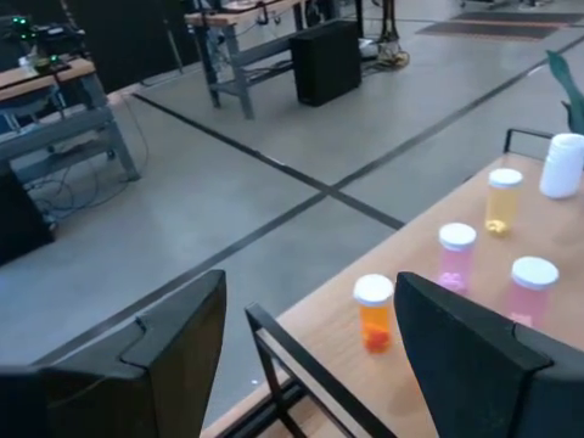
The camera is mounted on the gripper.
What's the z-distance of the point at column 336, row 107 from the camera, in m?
Roughly 3.410 metres from the viewpoint.
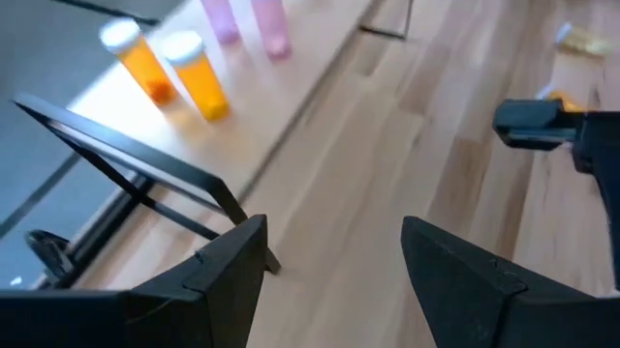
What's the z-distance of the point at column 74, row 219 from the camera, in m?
Roughly 1.400 metres from the viewpoint.
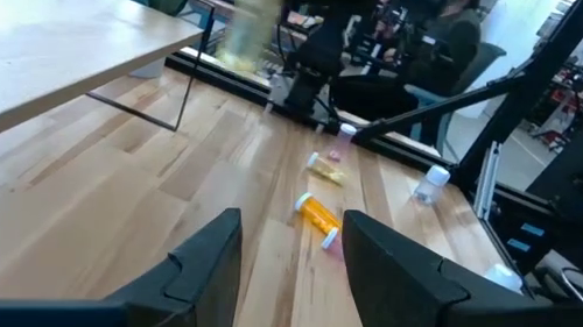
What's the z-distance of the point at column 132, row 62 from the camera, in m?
Roughly 0.298 metres from the viewpoint.
